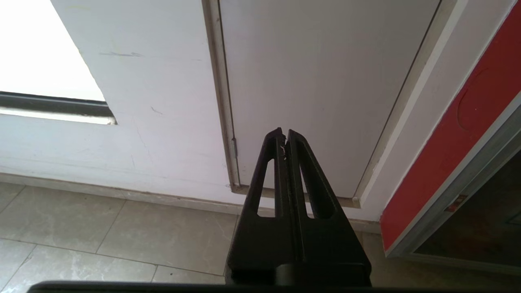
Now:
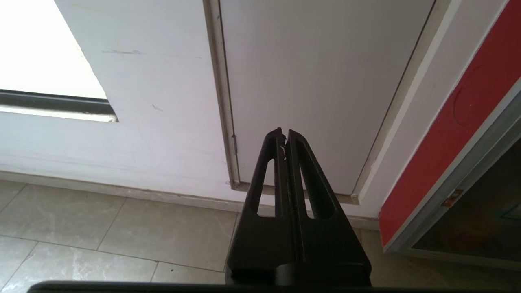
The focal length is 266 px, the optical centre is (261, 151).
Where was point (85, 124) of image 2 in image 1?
[83, 126]
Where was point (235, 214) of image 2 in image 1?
[235, 217]
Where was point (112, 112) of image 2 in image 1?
[111, 114]
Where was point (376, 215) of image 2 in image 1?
[377, 219]
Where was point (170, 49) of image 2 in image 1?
[169, 51]
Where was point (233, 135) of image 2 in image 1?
[233, 138]
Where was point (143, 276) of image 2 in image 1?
[142, 280]
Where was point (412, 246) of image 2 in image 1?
[415, 251]
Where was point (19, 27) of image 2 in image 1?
[16, 29]
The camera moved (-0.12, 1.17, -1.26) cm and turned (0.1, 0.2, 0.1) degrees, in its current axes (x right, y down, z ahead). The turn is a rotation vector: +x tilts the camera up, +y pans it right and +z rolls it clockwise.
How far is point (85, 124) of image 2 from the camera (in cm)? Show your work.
In image 1: (83, 126)
Lens distortion: small
With the camera's turn undone = (83, 126) rotated by (-0.1, -0.2, -0.1) degrees = (82, 127)
Disparity in x = 82 − 85 = -3 px, too small to triangulate
Depth ≈ 100.8 cm
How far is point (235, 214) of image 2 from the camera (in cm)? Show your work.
In image 1: (235, 217)
Lens distortion: small
With the camera's turn undone = (235, 217) rotated by (-0.1, -0.2, -0.1) degrees = (234, 218)
Disparity in y = 218 − 214 = 4 px, too small to triangulate
Depth ≈ 126.8 cm
